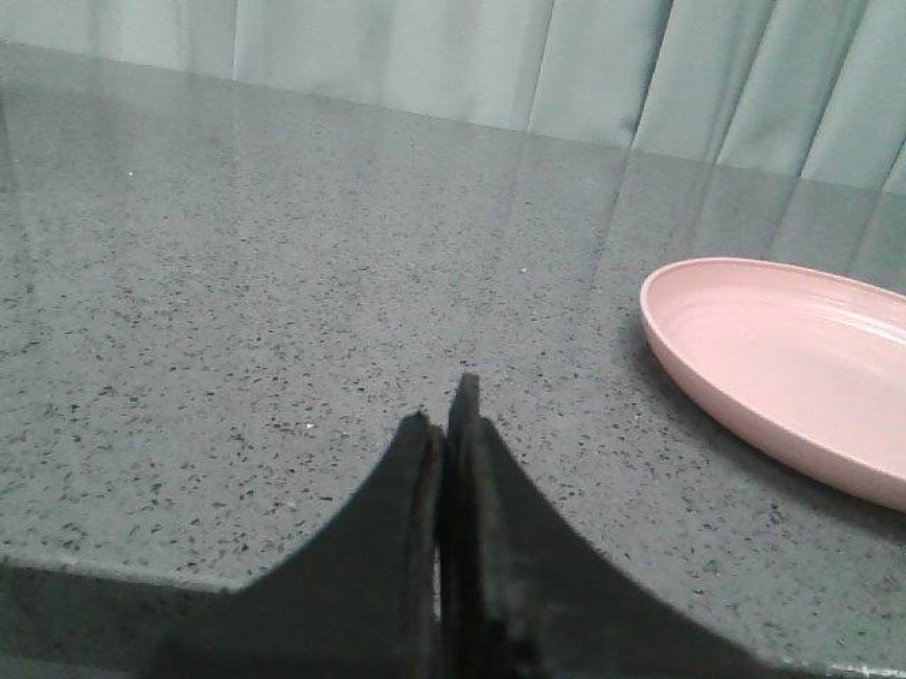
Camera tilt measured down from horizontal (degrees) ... 29 deg
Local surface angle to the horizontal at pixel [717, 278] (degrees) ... 54 deg
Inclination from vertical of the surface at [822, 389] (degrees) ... 89 deg
